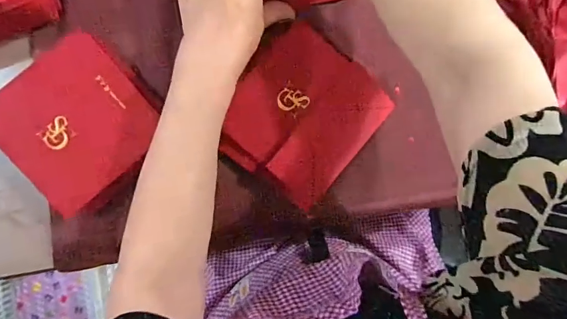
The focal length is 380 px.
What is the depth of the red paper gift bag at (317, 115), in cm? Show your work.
Endpoints: (340, 52), (247, 170)
True size ≈ 15.9 cm
Apparent size = √((340 − 247)² + (170 − 52)²) = 150 px
Depth = focal length × true size / apparent size = 380 × 15.9 / 150 = 40.3 cm
